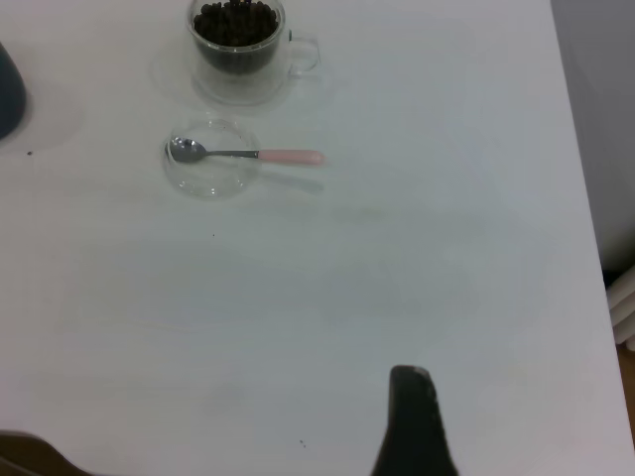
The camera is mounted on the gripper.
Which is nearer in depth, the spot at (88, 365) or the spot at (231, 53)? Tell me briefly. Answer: The spot at (88, 365).
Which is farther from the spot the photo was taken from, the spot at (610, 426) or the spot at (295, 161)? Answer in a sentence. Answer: The spot at (295, 161) lies farther out.
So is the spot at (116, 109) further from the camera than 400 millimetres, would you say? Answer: yes
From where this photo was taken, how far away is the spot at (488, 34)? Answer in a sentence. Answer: The camera is 649 millimetres from the spot at (488, 34).
